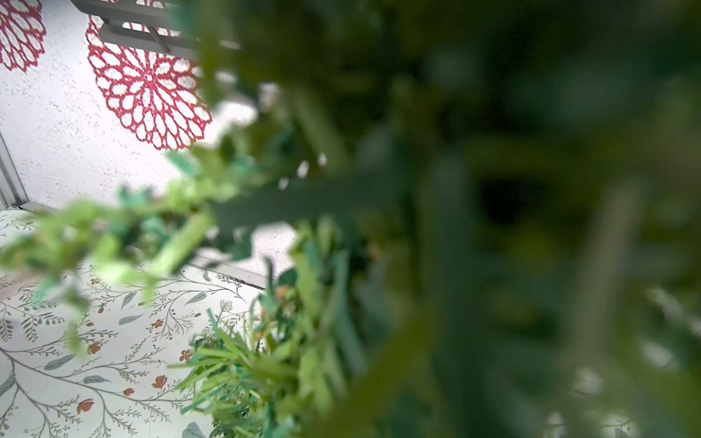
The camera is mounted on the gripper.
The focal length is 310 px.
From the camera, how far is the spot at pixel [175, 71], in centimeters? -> 42.5
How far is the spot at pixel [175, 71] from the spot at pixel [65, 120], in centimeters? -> 26.0
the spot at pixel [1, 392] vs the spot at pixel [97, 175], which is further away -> spot at pixel [97, 175]
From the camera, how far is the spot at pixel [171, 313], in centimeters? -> 44.2
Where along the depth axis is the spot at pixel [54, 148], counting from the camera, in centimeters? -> 54.2
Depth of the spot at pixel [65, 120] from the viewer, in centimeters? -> 50.6
